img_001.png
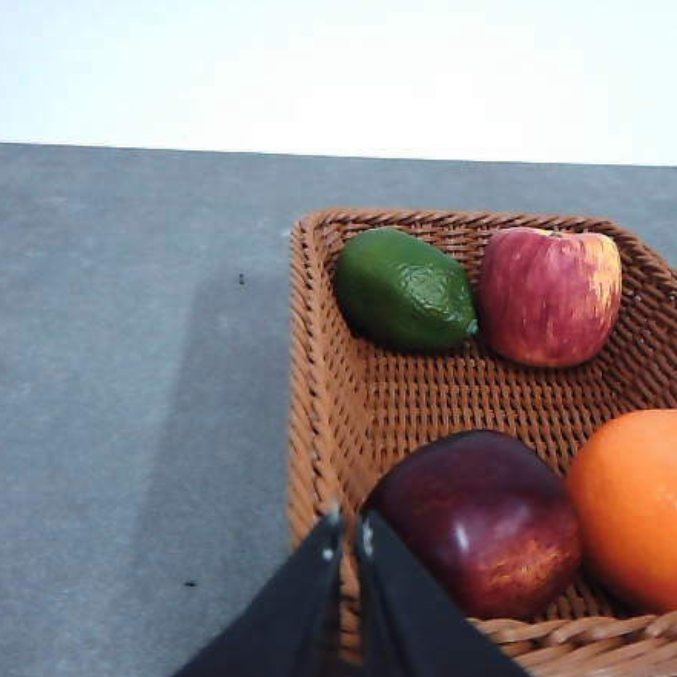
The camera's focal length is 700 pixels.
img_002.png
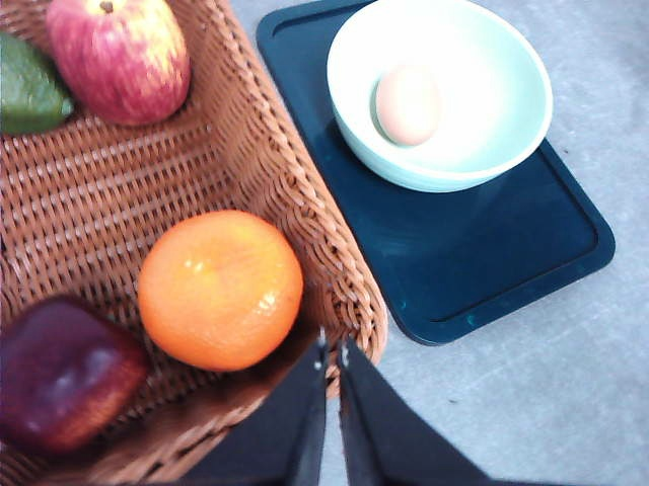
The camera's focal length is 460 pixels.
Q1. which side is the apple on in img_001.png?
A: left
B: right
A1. B

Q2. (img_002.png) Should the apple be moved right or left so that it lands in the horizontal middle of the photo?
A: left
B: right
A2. B

